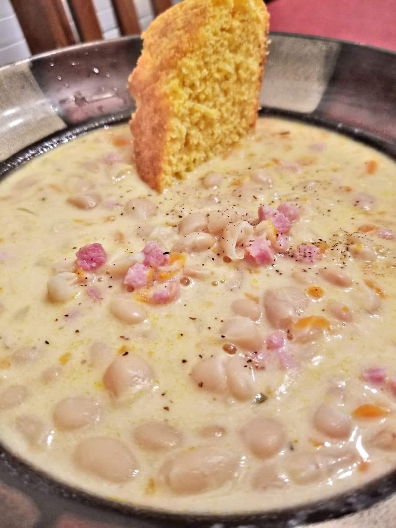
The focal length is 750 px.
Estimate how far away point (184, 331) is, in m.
0.190
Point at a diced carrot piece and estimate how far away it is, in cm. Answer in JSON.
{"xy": [369, 411], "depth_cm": 17.0}
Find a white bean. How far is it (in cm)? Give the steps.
Position in the image: (200, 469)
Edges: (165, 477), (237, 461)
Apparent size = sqrt((237 - 165)**2 + (477 - 461)**2) = 74 px
Physical size ~ 1.6 cm
Distance from the camera = focal length * physical size / apparent size = 750 * 1.6 / 74 = 16.2 cm
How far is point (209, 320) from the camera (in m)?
0.192
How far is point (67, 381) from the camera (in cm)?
17.9
